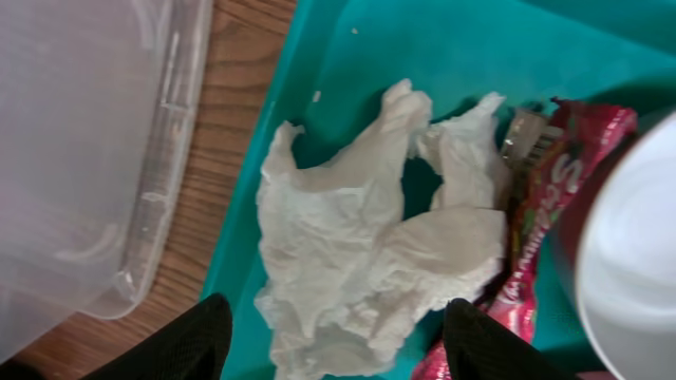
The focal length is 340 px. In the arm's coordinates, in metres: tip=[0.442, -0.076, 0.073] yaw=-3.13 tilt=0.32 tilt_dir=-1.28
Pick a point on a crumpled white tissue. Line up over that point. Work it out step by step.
Crumpled white tissue: pixel (370, 243)
Spot straight below the gripper: (346, 259)
Offset right in the image ≈ 0.009 m
Offset up in the image ≈ 0.008 m
Image right, in the arm's axes = (cos(yaw), sin(yaw)) = (cos(-3.13), sin(-3.13)) = (-1.000, -0.012)
Image up, in the arm's axes = (-sin(yaw), cos(yaw)) = (0.012, -1.000)
Move = offset right × image right + offset up × image up = 0.009 × (-1.000, -0.012) + 0.008 × (0.012, -1.000) = (-0.009, -0.008) m
Target = tip + move = (0.442, -0.076) + (-0.009, -0.008) = (0.433, -0.084) m
Length of the move = √((-0.009)² + (-0.008)²) = 0.012 m
Lined up before moving (within 0.02 m)? 0.012 < 0.02, so yes
